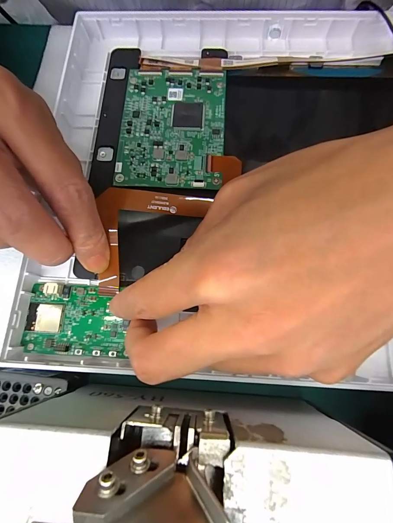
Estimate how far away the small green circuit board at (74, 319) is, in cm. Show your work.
Edges: (25, 323), (128, 323)
Physical size ≈ 5.9 cm
Apparent size = 128 - 25 = 103 px
Focal length ≈ 270 px
Depth = focal length * physical size / apparent size = 270 * 5.9 / 103 = 15.5 cm
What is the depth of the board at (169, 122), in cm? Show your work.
Edges: (168, 70), (168, 188)
Physical size ≈ 7.9 cm
Apparent size = 188 - 70 = 118 px
Depth = focal length * physical size / apparent size = 270 * 7.9 / 118 = 18.1 cm
